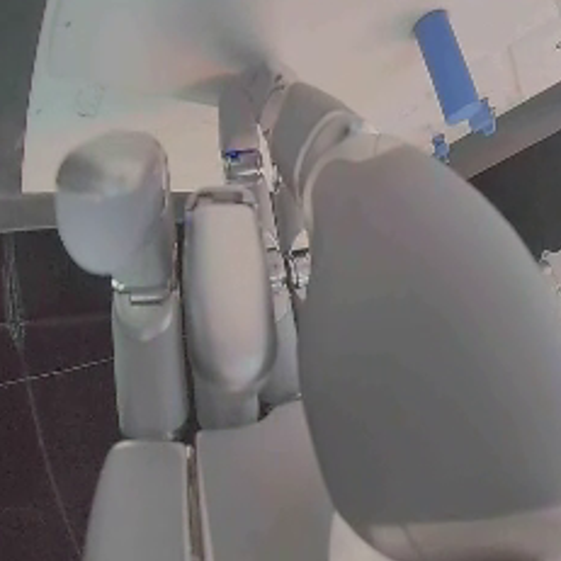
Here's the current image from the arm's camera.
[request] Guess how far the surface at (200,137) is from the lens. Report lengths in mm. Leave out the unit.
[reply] 176
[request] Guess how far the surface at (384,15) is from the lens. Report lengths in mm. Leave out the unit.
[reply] 114
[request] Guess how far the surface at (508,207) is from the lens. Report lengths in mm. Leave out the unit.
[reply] 627
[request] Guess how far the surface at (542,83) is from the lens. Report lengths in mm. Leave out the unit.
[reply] 216
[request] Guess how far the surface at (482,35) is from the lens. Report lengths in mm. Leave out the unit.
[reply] 137
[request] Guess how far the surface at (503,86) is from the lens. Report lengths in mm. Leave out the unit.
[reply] 205
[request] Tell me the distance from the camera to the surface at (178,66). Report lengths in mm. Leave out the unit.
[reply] 116
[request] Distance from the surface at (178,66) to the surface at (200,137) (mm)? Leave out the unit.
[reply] 59
